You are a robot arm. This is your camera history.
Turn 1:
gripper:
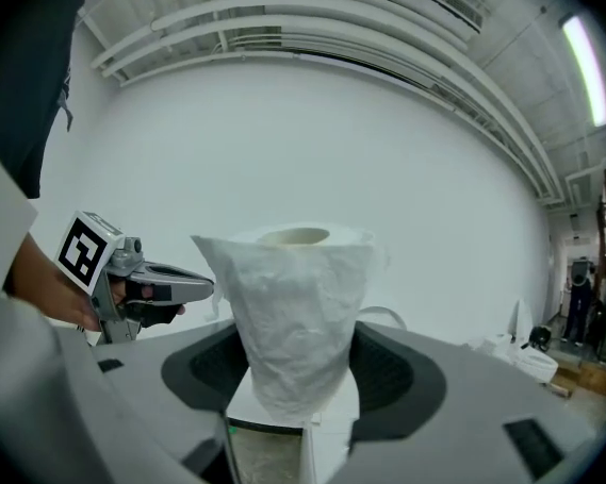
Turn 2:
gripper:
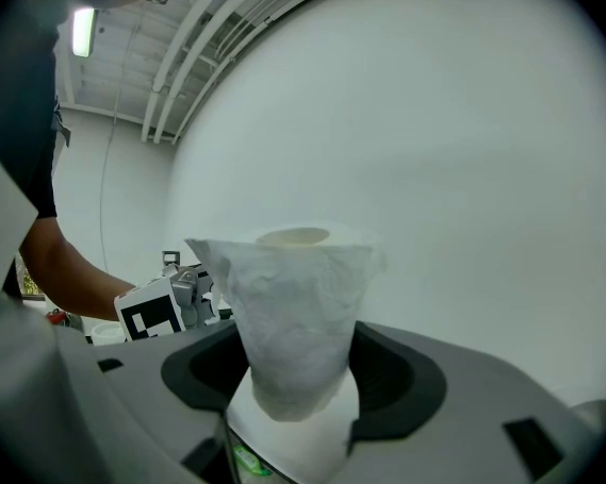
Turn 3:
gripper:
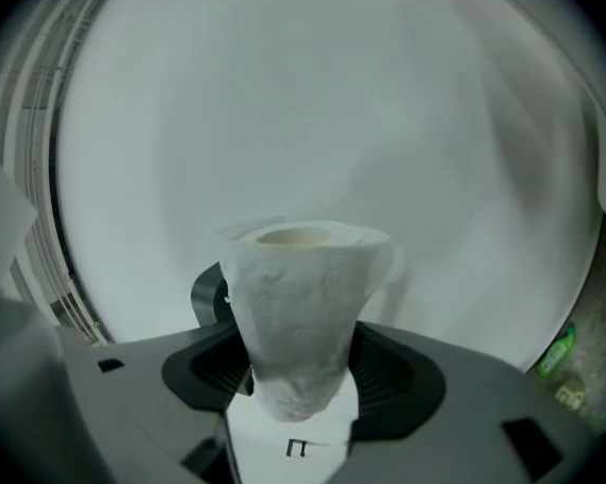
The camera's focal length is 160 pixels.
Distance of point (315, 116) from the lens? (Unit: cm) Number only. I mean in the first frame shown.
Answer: 79.9
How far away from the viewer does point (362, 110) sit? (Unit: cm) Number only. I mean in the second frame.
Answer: 27.0
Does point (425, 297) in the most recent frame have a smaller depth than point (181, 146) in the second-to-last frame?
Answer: yes
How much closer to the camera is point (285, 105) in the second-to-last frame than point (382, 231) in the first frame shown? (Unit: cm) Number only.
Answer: 37.6
